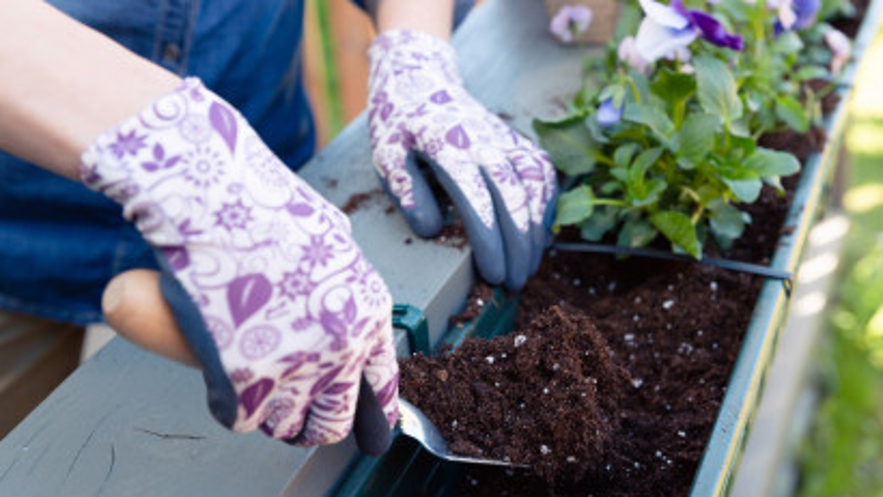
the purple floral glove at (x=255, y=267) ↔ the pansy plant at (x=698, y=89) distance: 12 inches
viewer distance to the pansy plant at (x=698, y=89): 32 inches
